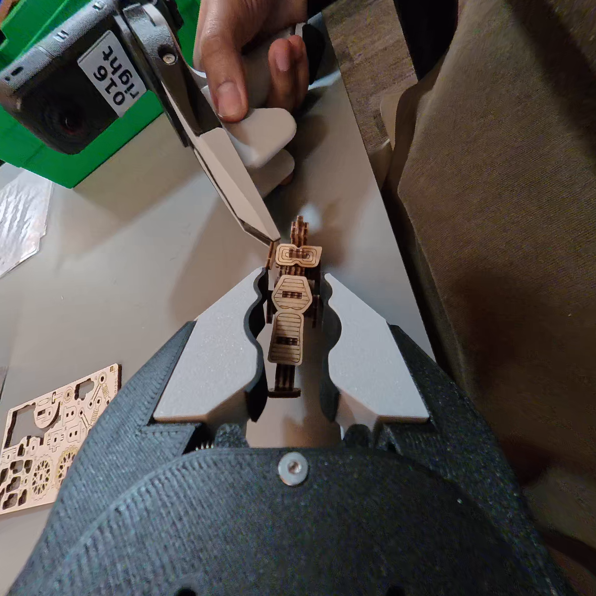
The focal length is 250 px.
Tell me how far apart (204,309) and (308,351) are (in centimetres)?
9.3

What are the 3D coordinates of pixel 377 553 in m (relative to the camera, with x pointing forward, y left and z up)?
(0.040, -0.013, -0.041)

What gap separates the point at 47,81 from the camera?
5.79 inches

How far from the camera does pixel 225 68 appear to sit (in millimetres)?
135

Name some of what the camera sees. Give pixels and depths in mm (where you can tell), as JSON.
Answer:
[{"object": "wooden model", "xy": [288, 322], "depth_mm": 119}, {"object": "green box", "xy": [80, 155]}, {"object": "grey table", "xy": [129, 290], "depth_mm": 238}]

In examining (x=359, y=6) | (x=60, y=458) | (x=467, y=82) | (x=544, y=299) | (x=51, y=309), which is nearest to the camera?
(x=544, y=299)

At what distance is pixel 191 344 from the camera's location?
85 mm

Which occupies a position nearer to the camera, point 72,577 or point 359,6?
point 72,577

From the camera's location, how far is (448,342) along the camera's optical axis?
0.123 m

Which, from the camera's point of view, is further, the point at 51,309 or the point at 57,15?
the point at 51,309

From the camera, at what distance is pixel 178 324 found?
0.657 ft

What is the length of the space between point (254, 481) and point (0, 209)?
0.695 metres

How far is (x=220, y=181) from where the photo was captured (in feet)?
0.467

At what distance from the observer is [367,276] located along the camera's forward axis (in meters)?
0.149

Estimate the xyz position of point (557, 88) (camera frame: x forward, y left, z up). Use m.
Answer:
(0.081, -0.084, 0.068)

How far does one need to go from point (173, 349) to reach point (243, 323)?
0.98 inches

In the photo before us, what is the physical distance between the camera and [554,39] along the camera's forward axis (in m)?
0.079

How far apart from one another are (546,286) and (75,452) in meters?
0.315
